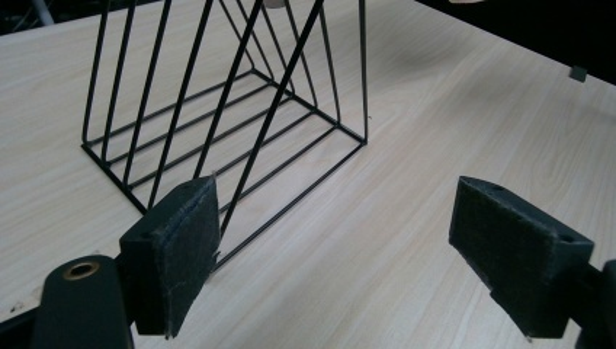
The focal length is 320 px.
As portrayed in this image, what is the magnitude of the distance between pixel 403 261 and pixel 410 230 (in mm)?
29

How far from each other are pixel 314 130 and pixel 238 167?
8.8 centimetres

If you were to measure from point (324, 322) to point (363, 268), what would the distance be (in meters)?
0.048

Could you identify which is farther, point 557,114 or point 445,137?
point 557,114

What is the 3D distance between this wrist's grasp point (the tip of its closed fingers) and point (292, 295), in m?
0.120

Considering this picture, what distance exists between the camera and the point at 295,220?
0.244 metres

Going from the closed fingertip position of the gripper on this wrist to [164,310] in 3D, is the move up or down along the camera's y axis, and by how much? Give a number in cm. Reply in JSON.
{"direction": "down", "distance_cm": 2.2}

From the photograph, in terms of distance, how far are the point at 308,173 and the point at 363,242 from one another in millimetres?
76

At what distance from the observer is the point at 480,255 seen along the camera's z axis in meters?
0.076

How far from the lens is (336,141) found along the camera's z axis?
0.307 metres

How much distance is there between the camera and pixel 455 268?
0.236 m

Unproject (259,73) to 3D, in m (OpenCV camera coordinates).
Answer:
(-0.056, -0.116, 0.360)

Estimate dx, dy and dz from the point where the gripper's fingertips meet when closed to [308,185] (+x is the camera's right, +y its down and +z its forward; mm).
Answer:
(-9, 2, 155)

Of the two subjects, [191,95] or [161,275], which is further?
[191,95]

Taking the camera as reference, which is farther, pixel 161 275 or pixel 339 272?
pixel 339 272

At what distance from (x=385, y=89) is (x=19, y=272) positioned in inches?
14.51

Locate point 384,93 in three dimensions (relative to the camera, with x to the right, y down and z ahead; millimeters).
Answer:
(90, -96, 374)

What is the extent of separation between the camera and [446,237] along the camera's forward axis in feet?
0.829

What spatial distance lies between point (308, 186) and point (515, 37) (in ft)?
1.860

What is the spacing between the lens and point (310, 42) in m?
0.431

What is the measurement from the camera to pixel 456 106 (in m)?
0.378

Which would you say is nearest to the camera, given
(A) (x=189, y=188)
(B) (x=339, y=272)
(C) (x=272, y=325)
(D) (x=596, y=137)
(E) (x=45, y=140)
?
(A) (x=189, y=188)

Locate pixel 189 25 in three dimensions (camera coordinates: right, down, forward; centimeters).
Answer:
(-15.7, -19.8, 41.6)

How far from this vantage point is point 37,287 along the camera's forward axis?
0.189 metres

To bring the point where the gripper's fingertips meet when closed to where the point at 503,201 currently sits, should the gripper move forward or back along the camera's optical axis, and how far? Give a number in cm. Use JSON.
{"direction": "back", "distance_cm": 4.7}

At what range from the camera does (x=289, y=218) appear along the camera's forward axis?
245mm

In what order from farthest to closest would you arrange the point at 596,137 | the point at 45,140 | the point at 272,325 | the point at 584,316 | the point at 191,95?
the point at 596,137 > the point at 191,95 > the point at 45,140 > the point at 272,325 > the point at 584,316
